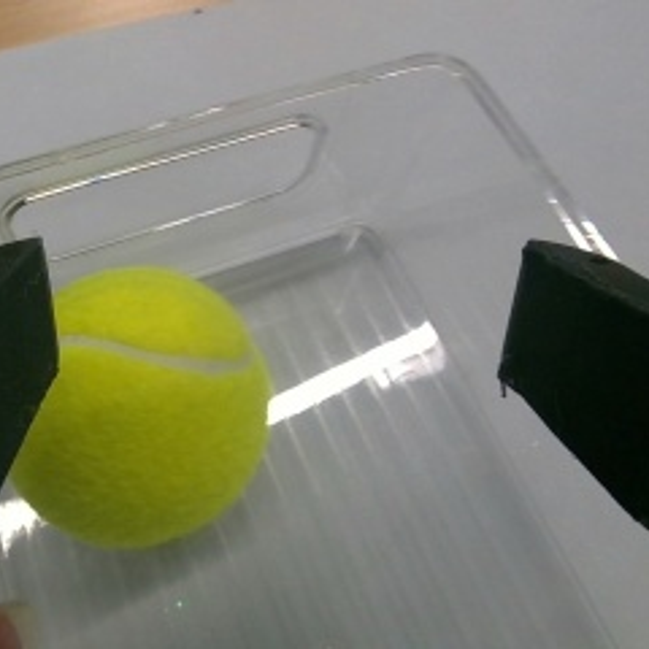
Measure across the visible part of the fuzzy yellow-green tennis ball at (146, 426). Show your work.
Physical span ≈ 6.3 cm
Opposite edges: (115, 547), (185, 277)
Span in pixels = √((185 - 115)² + (547 - 277)²) = 279 px
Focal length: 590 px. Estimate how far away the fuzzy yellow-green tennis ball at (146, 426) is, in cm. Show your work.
Depth = focal length · physical span / span in pixels = 590 · 6.3 / 279 = 13.3 cm
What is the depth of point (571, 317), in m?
0.087
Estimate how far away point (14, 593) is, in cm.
15.4
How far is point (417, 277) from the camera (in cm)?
20.5
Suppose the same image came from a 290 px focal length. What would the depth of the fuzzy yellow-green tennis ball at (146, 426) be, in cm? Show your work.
Depth = focal length · physical span / span in pixels = 290 · 6.3 / 279 = 6.5 cm
